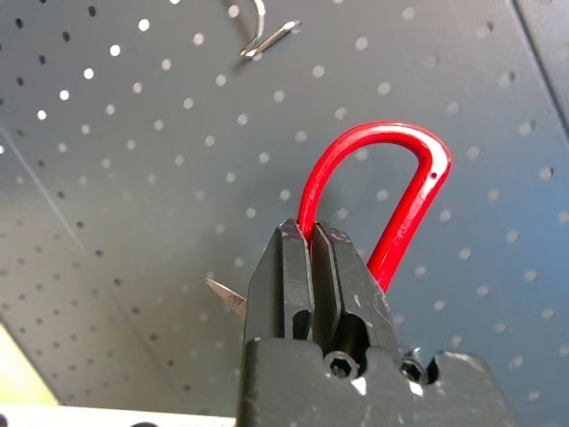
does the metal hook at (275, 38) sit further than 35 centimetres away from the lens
Nope

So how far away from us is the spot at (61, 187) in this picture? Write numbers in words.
Twenty-five centimetres

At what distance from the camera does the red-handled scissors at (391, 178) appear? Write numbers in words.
Eighteen centimetres

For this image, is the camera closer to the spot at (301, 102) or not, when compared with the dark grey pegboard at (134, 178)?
Yep

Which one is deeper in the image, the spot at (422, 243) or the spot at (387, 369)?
The spot at (422, 243)

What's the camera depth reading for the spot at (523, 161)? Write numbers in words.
Sixteen centimetres

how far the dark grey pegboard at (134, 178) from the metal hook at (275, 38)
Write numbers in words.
Thirteen centimetres

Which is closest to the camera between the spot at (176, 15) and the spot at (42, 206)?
The spot at (176, 15)

